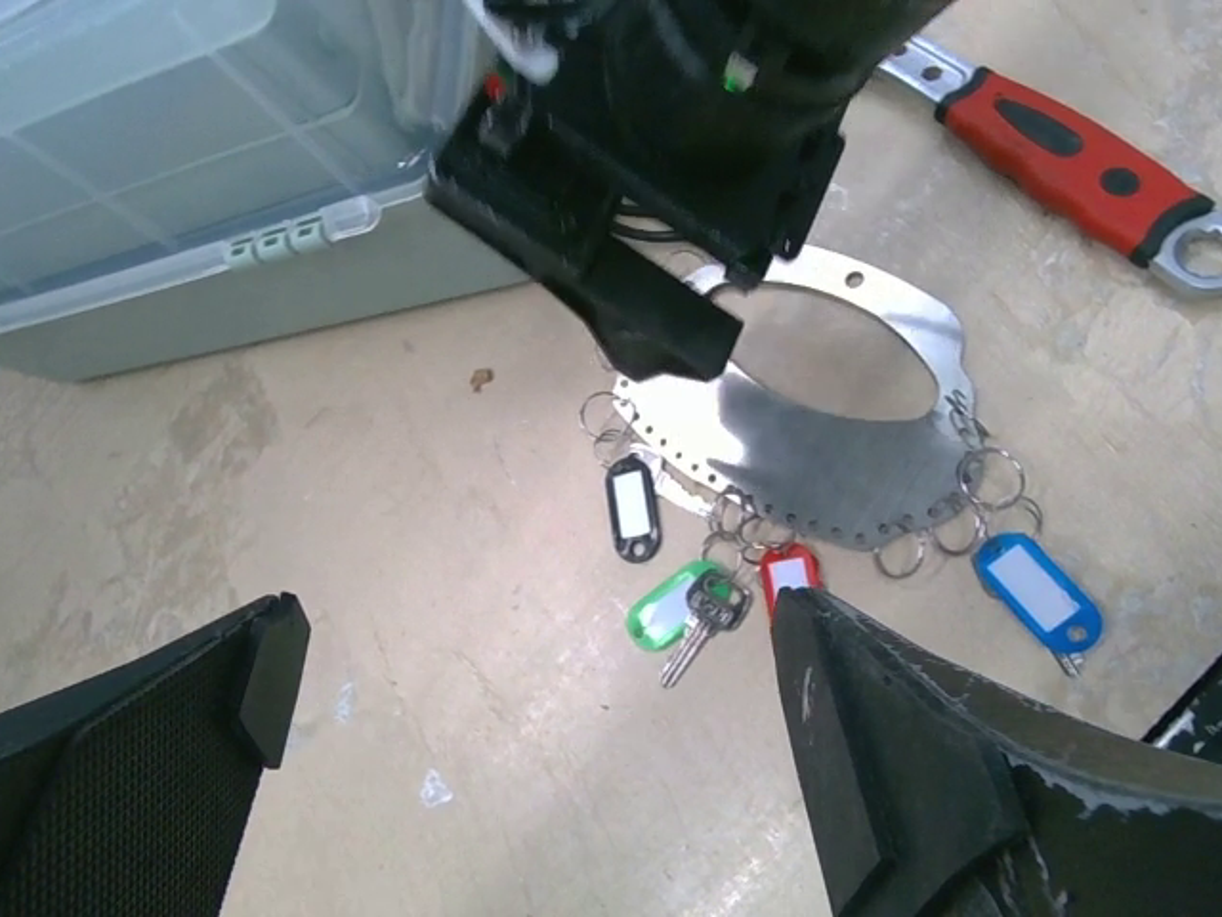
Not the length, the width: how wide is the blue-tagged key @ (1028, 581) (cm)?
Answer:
Best guess: 2.2cm.
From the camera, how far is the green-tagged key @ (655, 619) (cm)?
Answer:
35.7cm.
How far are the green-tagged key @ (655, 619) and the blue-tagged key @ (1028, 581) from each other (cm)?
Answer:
Straight line: 14.6cm.
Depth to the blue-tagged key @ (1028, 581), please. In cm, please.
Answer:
It's roughly 29.8cm from the lens.
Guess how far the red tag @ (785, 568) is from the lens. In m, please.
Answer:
Around 0.337m.
